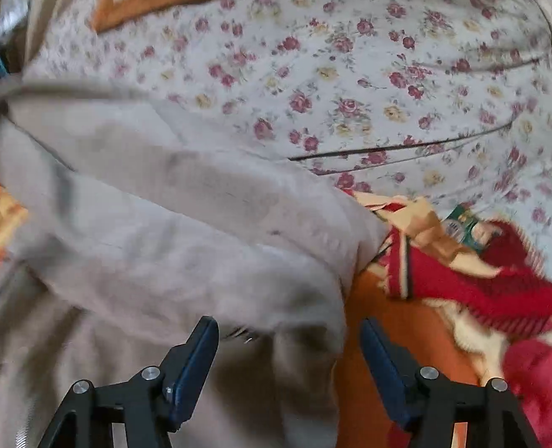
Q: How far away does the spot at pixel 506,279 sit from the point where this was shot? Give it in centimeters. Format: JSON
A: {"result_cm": 17.9}
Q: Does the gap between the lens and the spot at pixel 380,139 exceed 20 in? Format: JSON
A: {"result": false}
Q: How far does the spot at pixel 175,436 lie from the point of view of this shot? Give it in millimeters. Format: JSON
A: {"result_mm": 99}
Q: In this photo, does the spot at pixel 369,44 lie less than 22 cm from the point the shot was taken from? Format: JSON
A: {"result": false}
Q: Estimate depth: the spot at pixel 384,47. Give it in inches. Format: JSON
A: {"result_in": 11.1}
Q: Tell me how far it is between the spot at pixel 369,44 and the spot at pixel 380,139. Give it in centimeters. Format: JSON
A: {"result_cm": 15.3}
